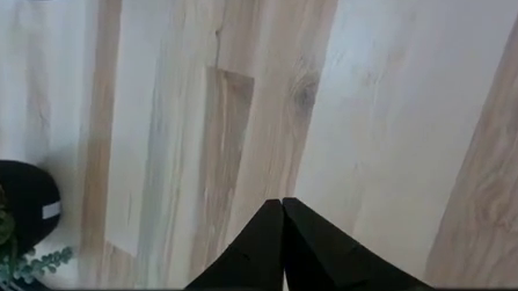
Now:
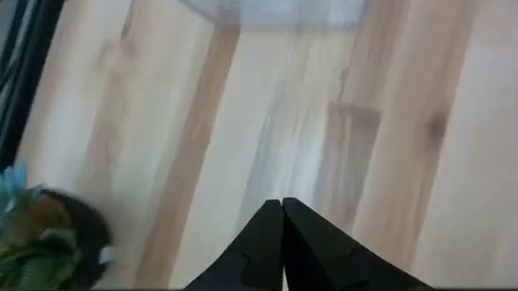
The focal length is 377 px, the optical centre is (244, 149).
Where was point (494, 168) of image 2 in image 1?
[356, 143]
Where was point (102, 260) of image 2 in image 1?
[46, 216]
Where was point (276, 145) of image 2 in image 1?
[166, 112]
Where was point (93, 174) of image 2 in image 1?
[35, 135]
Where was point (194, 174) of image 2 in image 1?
[107, 138]
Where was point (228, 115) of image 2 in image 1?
[125, 80]
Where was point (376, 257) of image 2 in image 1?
on the gripper
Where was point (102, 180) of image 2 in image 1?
[42, 141]
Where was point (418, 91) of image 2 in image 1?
[288, 54]
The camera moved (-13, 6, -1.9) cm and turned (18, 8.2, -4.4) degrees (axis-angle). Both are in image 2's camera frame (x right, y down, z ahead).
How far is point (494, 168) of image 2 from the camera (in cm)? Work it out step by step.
Match in image 1: (356, 143)
Lens distortion: small
With the camera's turn undone = (356, 143) rotated by (-18, -8.2, 4.4) degrees = (298, 270)
Disparity in x = 298 − 494 = -196 px
Pixels from centre = 298 − 244 = 54 px
Depth = (focal length × move right − pixels from centre × move ahead) ÷ disparity = (377 × (-13) − 54 × (-1.9)) ÷ (-196) = (-4901 − (-102.6)) ÷ (-196) = -4798.4 ÷ (-196) = 24.5 cm
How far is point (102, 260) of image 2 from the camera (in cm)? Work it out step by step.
Match in image 1: (46, 216)
Lens distortion: small
With the camera's turn undone = (46, 216) rotated by (-18, -8.2, 4.4) degrees = (-69, 342)
Disparity in x = -69 − 102 = -171 px
Pixels from centre = -69 − 244 = -313 px
Depth = (focal length × move right − pixels from centre × move ahead) ÷ disparity = (377 × (-13) − (-313) × (-1.9)) ÷ (-171) = (-4901 − 594.7) ÷ (-171) = -5495.7 ÷ (-171) = 32.1 cm
